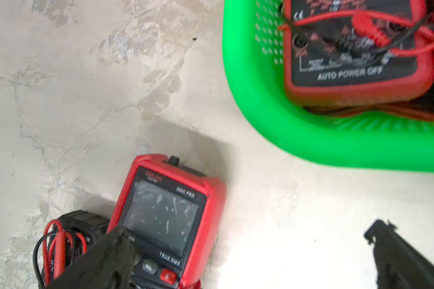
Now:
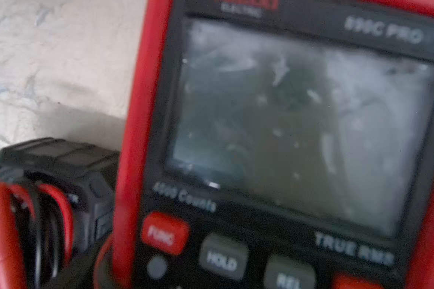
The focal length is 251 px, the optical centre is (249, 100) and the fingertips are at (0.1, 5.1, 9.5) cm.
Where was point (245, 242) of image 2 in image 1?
[140, 253]
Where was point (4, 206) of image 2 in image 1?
[62, 241]
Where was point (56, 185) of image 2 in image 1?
[82, 233]
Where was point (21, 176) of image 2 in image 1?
[68, 228]
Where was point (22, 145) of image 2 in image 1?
[70, 214]
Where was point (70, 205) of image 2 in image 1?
[86, 242]
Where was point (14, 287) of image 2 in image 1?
[60, 272]
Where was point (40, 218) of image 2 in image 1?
[74, 247]
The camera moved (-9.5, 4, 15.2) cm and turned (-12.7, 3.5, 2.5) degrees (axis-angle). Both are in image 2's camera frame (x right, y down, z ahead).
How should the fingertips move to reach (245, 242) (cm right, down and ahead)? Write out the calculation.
In image 1: (140, 253)
Lens distortion: small
Corrected for the turn = (140, 253) rotated by (12.7, -3.5, -2.5) degrees = (139, 192)
Disparity in x = 139 - 245 = -106 px
Pixels from centre = 139 - 249 = -110 px
Depth = (focal length * move right - pixels from centre * move ahead) / disparity = (251 * (-9.5) - (-110) * 15.2) / (-106) = (-2384.5 - (-1672)) / (-106) = -712.5 / (-106) = 6.7 cm
Right of the camera: about -0.1 cm
Down from the camera: about 3.5 cm
Offset = (right, down, depth) - fingertips = (-0.1, 3.5, 6.7) - (0.1, 5.1, 9.5) = (-0.2, -1.6, -2.8) cm
Would the fingertips close on that exact spot? no
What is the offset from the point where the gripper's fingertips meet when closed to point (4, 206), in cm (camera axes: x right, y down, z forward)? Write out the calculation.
In image 1: (62, 241)
Lens distortion: small, but non-square pixels can throw off triangulation
Estimated depth: about 8.5 cm
Right of the camera: about -8.3 cm
Down from the camera: about 3.4 cm
Offset = (right, down, depth) - fingertips = (-8.3, 3.4, 8.5) - (0.1, 5.1, 9.5) = (-8.4, -1.7, -1.0) cm
Would the fingertips close on that exact spot? no
